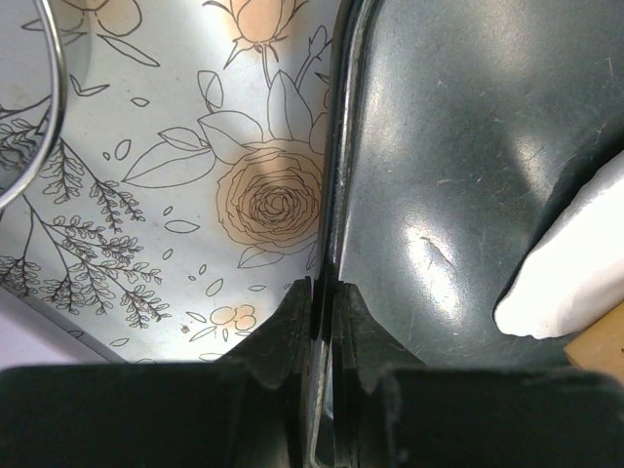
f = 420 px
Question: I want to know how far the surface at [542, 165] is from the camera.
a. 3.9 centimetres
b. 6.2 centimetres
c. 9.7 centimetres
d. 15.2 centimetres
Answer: d

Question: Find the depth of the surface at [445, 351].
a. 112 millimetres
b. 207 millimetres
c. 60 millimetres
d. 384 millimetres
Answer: b

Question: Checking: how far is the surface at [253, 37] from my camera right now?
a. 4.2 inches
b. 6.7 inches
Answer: a

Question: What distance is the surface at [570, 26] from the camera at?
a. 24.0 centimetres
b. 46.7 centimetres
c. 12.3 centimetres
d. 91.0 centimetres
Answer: c

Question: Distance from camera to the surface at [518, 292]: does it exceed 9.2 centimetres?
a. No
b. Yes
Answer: b

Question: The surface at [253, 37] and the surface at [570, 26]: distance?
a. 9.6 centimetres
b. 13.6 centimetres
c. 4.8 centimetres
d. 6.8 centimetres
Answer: a

